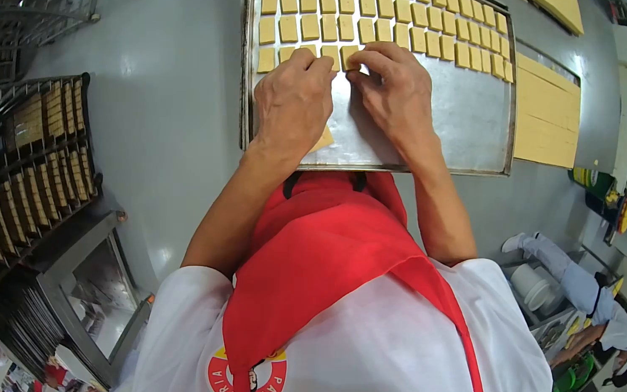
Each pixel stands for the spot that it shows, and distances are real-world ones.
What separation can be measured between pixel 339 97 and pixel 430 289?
0.860 feet

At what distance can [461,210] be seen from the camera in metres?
0.327

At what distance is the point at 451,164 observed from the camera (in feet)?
1.217

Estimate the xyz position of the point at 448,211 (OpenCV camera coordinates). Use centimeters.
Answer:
(18.1, 1.8, 31.5)

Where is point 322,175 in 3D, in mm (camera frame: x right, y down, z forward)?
(16, -39, 489)

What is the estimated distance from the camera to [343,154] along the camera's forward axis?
1.185ft

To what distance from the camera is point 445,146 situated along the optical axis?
36.1 centimetres

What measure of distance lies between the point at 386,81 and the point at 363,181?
250 mm

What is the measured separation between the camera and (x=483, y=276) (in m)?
0.282

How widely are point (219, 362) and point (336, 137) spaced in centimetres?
30.3

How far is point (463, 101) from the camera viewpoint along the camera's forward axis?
0.342m

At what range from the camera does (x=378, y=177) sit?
0.580m

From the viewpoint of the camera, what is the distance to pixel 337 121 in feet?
1.130

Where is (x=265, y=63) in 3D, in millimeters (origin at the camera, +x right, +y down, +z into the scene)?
(-61, -172, 302)

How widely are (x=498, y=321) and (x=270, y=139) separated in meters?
0.325

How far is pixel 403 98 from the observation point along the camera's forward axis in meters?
0.251
